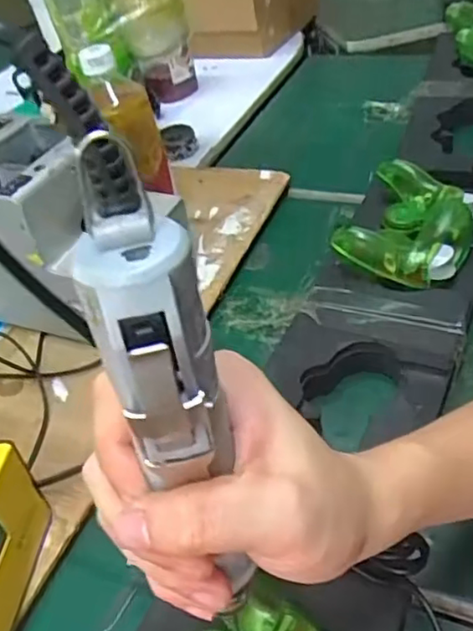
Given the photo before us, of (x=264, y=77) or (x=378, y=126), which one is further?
(x=264, y=77)

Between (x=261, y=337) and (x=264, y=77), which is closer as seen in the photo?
(x=261, y=337)

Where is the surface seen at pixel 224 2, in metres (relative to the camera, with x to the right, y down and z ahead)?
(-0.018, -0.486, 0.977)

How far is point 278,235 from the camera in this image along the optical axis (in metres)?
0.649

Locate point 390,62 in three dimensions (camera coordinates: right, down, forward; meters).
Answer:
(0.238, -0.391, 0.964)

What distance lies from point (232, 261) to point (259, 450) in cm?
41.2

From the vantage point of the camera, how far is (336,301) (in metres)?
0.511

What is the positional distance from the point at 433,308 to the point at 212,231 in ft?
0.842

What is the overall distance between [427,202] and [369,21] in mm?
871

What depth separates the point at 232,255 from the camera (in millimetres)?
619

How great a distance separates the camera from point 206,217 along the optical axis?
672mm

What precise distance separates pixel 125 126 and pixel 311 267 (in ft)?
0.716

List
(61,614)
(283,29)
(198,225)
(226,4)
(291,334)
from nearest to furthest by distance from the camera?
(61,614) < (291,334) < (198,225) < (226,4) < (283,29)

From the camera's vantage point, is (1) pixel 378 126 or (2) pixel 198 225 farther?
(1) pixel 378 126

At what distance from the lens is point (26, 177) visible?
1.553ft

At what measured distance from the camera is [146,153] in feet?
2.005

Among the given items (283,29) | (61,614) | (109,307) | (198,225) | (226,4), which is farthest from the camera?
(283,29)

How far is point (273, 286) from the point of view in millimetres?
593

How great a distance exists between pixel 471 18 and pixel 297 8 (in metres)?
0.409

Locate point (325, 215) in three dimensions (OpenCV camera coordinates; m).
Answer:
(0.096, -0.108, 0.675)

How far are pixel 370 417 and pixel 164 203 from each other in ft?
0.850

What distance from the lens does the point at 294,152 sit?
862 millimetres

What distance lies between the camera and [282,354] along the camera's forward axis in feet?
1.569
